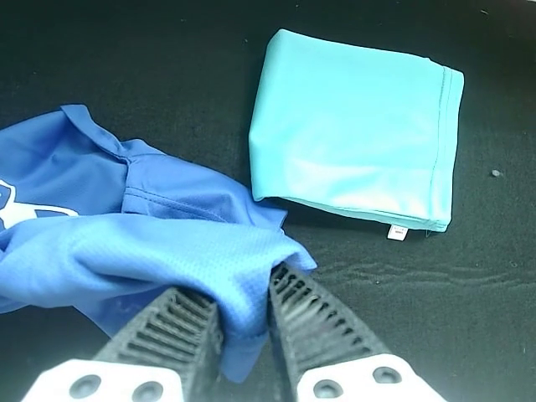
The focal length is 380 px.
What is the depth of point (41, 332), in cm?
26.5
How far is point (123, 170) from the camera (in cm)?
28.0
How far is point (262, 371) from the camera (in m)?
0.28
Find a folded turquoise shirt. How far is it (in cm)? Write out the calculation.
Location: (357, 126)
Endpoints: (252, 112), (456, 149)
Span in pixels = sqrt((456 - 252)^2 + (149 - 112)^2) = 207 px
Actual span: about 17.2 cm
Distance = focal length * actual span / span in pixels = 380 * 17.2 / 207 = 31.6 cm
